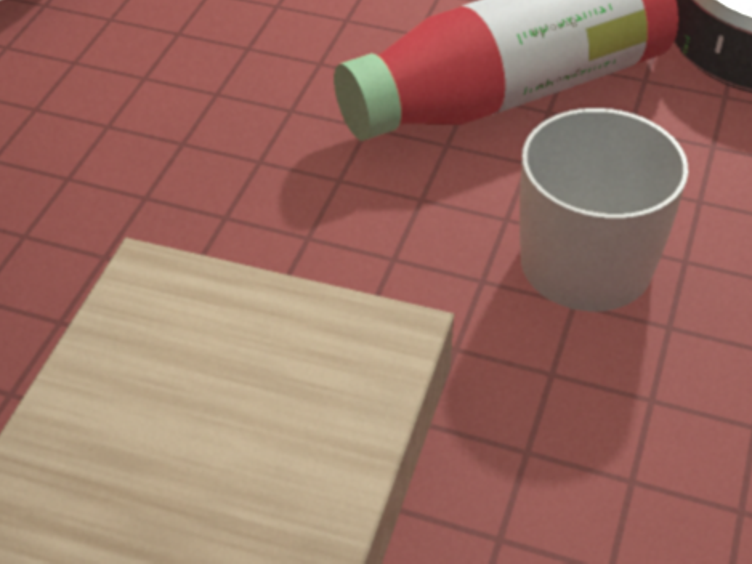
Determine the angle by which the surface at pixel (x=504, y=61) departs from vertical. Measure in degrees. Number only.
33
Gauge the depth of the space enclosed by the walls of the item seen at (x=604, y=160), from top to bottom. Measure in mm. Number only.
44
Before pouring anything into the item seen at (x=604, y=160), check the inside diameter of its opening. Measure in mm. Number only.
51
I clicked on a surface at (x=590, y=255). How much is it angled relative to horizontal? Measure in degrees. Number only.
87
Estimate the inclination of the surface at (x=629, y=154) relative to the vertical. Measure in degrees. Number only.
2
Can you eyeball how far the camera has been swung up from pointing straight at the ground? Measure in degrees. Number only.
43
